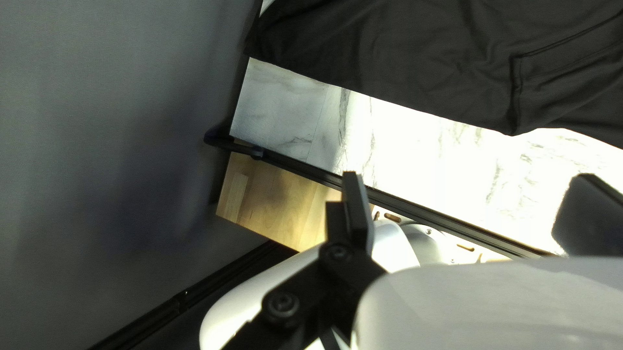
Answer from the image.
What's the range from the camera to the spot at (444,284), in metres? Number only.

0.07

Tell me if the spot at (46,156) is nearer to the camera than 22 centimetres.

no

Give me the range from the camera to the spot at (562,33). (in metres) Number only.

0.46

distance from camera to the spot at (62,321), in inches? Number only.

19

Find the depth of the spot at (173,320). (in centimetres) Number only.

71

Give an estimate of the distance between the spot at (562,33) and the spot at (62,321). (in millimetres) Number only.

786

